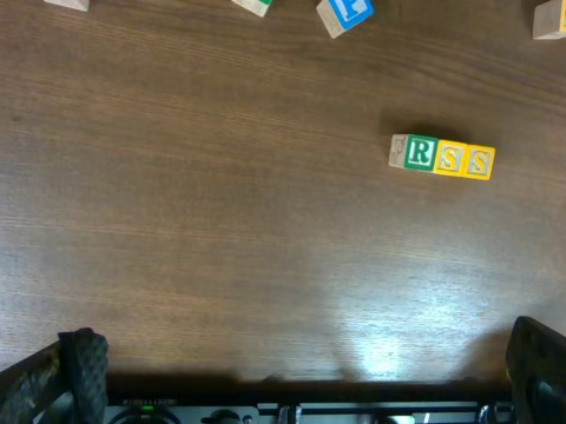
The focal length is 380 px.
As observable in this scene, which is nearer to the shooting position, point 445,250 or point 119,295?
point 119,295

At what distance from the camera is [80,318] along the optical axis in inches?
13.27

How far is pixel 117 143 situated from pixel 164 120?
0.138 feet

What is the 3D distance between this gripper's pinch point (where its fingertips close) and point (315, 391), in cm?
34.0

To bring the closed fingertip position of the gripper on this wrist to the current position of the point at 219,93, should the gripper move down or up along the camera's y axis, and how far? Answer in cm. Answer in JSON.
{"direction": "up", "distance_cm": 13.4}

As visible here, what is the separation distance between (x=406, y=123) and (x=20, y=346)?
39.7 cm

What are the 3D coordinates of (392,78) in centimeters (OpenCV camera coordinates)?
(10.1, -12.4, 35.0)

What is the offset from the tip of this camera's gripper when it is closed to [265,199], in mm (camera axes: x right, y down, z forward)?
(-17, -45, 254)

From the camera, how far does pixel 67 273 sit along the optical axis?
328 millimetres

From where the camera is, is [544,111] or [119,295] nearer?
[119,295]

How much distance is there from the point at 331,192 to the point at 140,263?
0.599ft

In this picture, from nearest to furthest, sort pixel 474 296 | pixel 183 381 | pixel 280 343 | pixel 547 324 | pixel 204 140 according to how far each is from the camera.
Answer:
pixel 204 140 < pixel 183 381 < pixel 280 343 < pixel 474 296 < pixel 547 324

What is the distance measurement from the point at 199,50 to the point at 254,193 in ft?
0.42

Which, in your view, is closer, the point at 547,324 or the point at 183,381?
the point at 183,381

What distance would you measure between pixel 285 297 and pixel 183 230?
0.382 ft

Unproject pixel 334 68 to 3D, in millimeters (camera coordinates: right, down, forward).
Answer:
(46, -127, 339)

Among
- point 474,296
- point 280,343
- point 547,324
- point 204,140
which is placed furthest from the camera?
point 547,324

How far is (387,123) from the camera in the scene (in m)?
0.36

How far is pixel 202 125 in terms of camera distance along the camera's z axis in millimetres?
327

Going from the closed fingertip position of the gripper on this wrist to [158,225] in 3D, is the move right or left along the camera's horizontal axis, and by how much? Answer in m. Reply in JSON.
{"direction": "left", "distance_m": 0.110}

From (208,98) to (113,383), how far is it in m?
0.27

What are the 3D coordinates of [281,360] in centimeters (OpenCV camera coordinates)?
(-0.2, 14.9, 38.2)

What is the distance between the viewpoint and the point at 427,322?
40.7 centimetres

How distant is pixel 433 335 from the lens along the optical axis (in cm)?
41.2

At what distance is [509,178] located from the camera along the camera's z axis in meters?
0.39

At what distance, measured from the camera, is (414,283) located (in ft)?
1.30

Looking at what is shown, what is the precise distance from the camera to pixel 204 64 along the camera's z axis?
318mm
